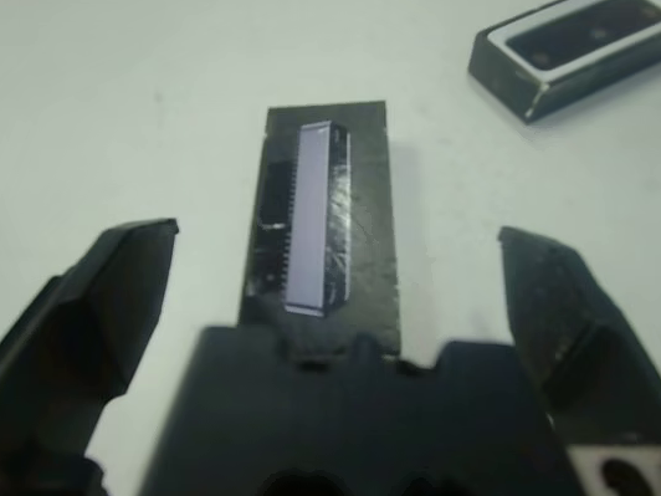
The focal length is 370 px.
nearer of the lid @ [321, 221] and the box @ [588, 44] = lid
distance from camera to the spot at pixel [168, 95] (cm) = 21
the box @ [588, 44]–the spot at pixel [317, 264] distance (cm) = 17
sensor-to-spot at pixel [457, 289] distance (cm) = 14
